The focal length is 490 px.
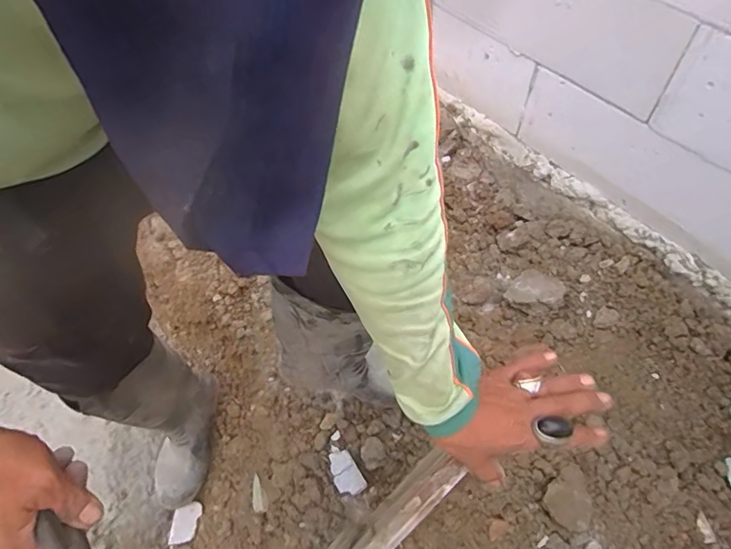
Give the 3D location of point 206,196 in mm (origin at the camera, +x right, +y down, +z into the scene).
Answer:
(-74, -37, 231)

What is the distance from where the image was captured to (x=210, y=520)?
1018mm

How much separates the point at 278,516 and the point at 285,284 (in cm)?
51.6

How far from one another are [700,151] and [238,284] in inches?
37.54

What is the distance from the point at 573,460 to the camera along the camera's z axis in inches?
33.92

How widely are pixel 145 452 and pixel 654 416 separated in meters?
1.049

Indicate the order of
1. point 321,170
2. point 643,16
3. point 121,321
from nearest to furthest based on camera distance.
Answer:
point 321,170 → point 121,321 → point 643,16

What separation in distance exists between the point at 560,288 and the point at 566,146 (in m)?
0.321

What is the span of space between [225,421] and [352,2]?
39.58 inches

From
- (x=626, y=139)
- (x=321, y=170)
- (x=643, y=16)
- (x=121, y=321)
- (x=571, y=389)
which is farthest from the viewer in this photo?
(x=626, y=139)

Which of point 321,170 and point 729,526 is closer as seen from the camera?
point 321,170

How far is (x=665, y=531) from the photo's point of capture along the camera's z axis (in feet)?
2.742

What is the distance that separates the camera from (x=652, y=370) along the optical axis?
96.4 cm

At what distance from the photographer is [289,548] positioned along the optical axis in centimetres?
87.3

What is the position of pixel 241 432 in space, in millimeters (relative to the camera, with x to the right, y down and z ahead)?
(-256, 327, 1038)

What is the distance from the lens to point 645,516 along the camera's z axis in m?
0.845

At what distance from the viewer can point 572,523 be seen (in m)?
0.807

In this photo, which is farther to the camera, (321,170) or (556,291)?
(556,291)

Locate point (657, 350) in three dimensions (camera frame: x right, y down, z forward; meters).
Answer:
(0.581, 0.152, 0.961)

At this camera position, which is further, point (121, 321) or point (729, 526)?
point (729, 526)

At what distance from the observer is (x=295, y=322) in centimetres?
67.0

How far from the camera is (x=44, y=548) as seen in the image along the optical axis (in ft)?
1.236

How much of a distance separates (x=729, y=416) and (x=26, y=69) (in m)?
1.146
